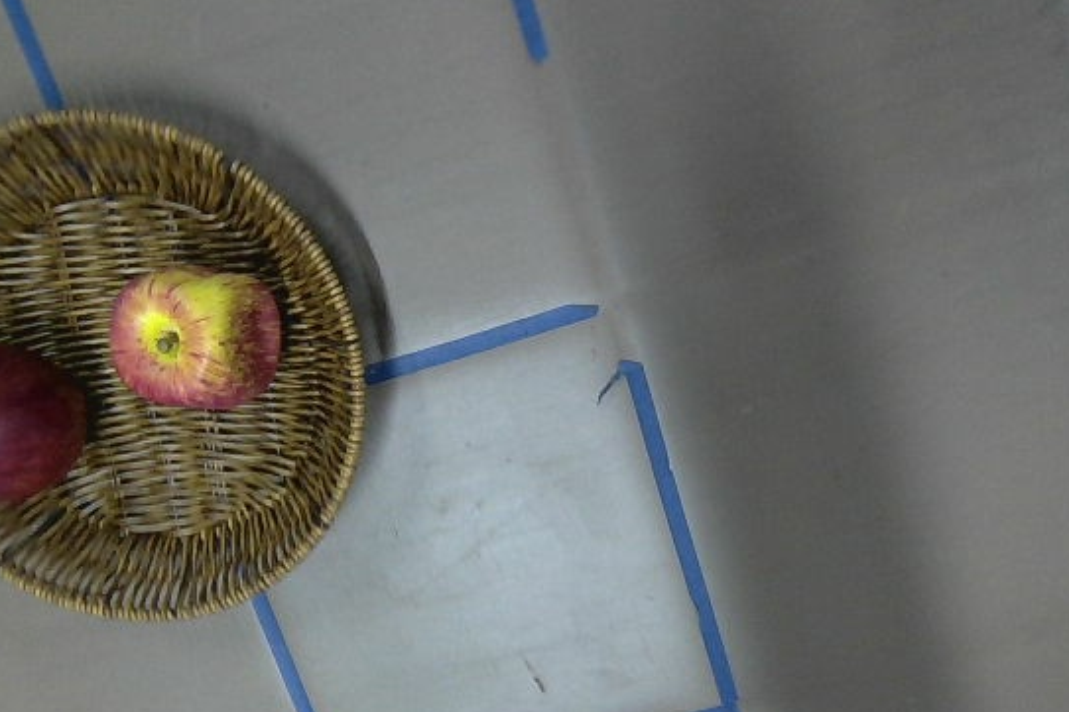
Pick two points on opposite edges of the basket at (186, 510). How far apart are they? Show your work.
Actual span ≈ 24.5 cm
Opposite edges: (147, 120), (147, 618)
Span in the image = 618 - 120 = 498 px
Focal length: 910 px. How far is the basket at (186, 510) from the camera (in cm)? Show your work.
Distance = focal length * actual span / span in the image = 910 * 24.5 / 498 = 44.8 cm
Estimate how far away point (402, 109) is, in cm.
44.0
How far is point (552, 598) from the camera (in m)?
0.50
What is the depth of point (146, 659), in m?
0.52
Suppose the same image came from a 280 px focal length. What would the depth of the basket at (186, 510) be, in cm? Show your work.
Distance = focal length * actual span / span in the image = 280 * 24.5 / 498 = 13.8 cm
